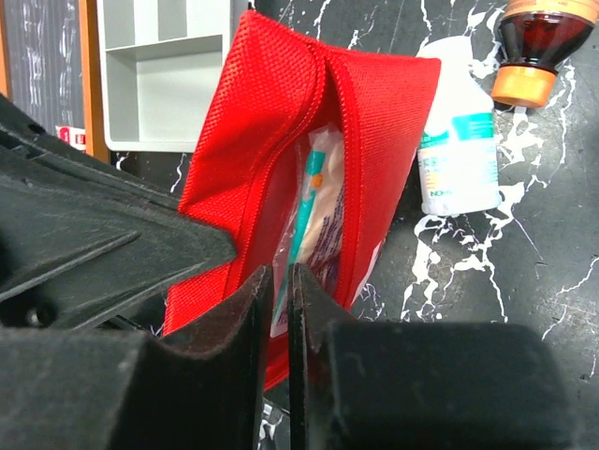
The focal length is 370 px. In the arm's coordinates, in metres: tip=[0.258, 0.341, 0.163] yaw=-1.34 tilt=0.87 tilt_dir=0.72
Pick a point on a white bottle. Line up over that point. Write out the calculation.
White bottle: pixel (456, 150)
Going straight down, the gripper lands at: (289, 265)
Error right in the image: about 0.056 m
Error up in the image: about 0.053 m
Image right, in the arm's axes = (cos(yaw), sin(yaw)) = (cos(-1.34), sin(-1.34)) = (0.229, -0.973)
Image up, in the arm's axes = (-sin(yaw), cos(yaw)) = (0.973, 0.229)
Move = error right * image right + error up * image up = 0.056 * (0.229, -0.973) + 0.053 * (0.973, 0.229) = (0.064, -0.042) m
Target = tip + move = (0.258, 0.341) + (0.064, -0.042) = (0.322, 0.299) m
Length of the move = sqrt(0.064^2 + (-0.042)^2) = 0.077 m
Lined up to begin with (within 0.02 m)? 0.077 >= 0.02, so no
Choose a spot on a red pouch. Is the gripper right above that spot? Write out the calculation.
Red pouch: pixel (287, 84)
Going straight down, the gripper lands at: (289, 265)
Error right in the image: about 0.023 m
Error up in the image: about 0.062 m
Image right, in the arm's axes = (cos(yaw), sin(yaw)) = (cos(-1.34), sin(-1.34)) = (0.229, -0.973)
Image up, in the arm's axes = (-sin(yaw), cos(yaw)) = (0.973, 0.229)
Move = error right * image right + error up * image up = 0.023 * (0.229, -0.973) + 0.062 * (0.973, 0.229) = (0.066, -0.008) m
Target = tip + move = (0.258, 0.341) + (0.066, -0.008) = (0.324, 0.333) m
Length of the move = sqrt(0.066^2 + (-0.008)^2) = 0.066 m
Lined up (within 0.02 m)? 0.066 >= 0.02, so no
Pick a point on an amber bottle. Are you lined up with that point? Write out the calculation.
Amber bottle: pixel (541, 32)
Going straight down, the gripper lands at: (289, 265)
Error right in the image: about 0.092 m
Error up in the image: about 0.111 m
Image right, in the arm's axes = (cos(yaw), sin(yaw)) = (cos(-1.34), sin(-1.34)) = (0.229, -0.973)
Image up, in the arm's axes = (-sin(yaw), cos(yaw)) = (0.973, 0.229)
Move = error right * image right + error up * image up = 0.092 * (0.229, -0.973) + 0.111 * (0.973, 0.229) = (0.129, -0.064) m
Target = tip + move = (0.258, 0.341) + (0.129, -0.064) = (0.387, 0.277) m
Length of the move = sqrt(0.129^2 + (-0.064)^2) = 0.144 m
Lined up (within 0.02 m)? 0.144 >= 0.02, so no
